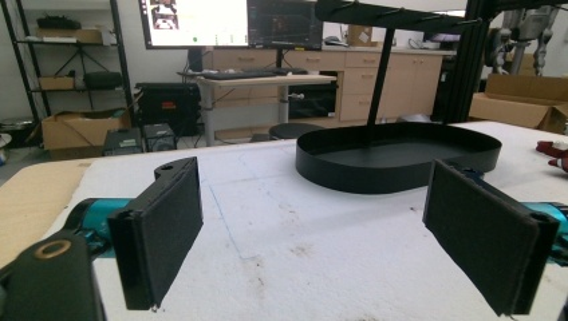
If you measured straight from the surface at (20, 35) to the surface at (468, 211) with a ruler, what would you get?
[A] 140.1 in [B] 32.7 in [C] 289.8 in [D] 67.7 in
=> [A] 140.1 in
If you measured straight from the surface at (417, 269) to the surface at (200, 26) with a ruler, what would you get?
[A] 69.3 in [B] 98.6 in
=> [A] 69.3 in
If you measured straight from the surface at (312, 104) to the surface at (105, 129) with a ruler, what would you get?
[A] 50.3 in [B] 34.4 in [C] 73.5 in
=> [C] 73.5 in
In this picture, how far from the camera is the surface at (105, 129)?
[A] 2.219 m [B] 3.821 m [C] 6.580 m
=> [A] 2.219 m
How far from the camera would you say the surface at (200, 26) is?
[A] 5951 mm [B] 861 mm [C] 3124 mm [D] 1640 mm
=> [D] 1640 mm
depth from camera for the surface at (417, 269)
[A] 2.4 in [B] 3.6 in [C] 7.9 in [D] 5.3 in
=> [C] 7.9 in
